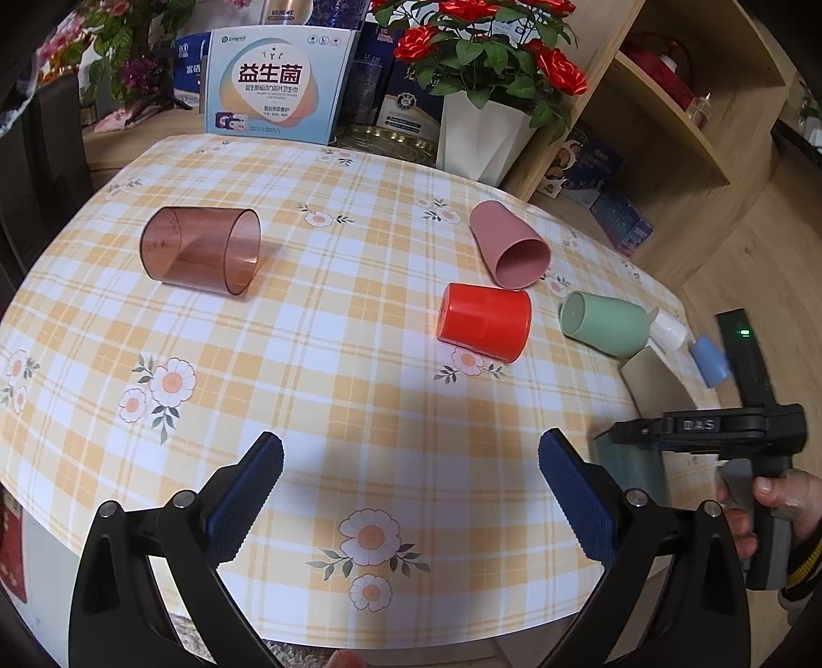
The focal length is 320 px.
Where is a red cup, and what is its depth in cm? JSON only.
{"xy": [486, 321], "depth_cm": 24.1}
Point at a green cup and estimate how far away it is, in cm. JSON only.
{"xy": [604, 324], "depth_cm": 30.3}
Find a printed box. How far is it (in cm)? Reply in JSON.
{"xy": [278, 85], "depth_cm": 38.4}
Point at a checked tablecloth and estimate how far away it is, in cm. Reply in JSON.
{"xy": [309, 360], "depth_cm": 22.8}
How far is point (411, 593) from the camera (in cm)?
15.5
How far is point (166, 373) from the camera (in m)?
0.181
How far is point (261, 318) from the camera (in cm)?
23.3
